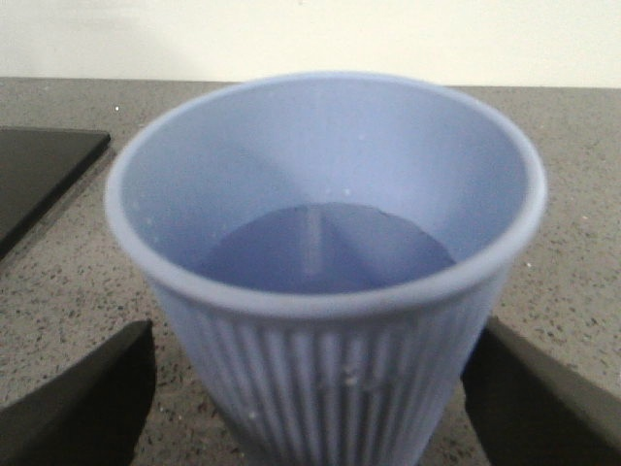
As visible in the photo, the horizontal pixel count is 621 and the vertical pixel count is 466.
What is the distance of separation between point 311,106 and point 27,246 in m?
0.192

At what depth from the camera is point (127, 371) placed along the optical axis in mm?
99

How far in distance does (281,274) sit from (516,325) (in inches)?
4.39

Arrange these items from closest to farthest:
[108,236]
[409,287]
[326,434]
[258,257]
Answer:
[409,287], [326,434], [258,257], [108,236]

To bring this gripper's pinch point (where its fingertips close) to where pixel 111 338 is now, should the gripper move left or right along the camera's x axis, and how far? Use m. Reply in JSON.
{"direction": "left", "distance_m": 0.044}

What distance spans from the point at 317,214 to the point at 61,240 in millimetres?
169

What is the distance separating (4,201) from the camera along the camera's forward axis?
263 mm

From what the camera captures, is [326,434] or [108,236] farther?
[108,236]

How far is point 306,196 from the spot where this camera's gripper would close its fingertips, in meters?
0.046

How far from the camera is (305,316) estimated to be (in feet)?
0.209

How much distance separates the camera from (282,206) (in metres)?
0.140

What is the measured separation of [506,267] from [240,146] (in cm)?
7.6

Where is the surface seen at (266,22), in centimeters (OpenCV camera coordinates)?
(-3.7, -15.3, 36.6)

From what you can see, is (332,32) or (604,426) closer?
(604,426)

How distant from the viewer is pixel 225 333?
7.2 centimetres

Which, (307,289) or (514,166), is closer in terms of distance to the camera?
(514,166)

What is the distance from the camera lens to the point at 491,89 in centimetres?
36.3

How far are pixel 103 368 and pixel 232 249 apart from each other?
0.160ft

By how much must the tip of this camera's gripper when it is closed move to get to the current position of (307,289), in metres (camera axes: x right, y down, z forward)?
(-0.003, -0.013, 0.014)

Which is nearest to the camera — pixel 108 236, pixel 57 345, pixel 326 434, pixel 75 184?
pixel 326 434

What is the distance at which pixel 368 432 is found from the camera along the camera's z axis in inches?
3.57

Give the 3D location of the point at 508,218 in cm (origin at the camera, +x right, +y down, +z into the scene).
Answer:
(3.5, -0.1, 8.7)

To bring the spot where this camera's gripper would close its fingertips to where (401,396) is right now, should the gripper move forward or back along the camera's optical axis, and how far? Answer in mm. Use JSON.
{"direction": "back", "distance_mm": 34}

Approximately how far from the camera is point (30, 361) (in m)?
0.188

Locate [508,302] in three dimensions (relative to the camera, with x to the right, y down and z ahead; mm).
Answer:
(82, 34, 202)

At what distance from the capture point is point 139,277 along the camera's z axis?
0.223 meters

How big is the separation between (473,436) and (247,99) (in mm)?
128
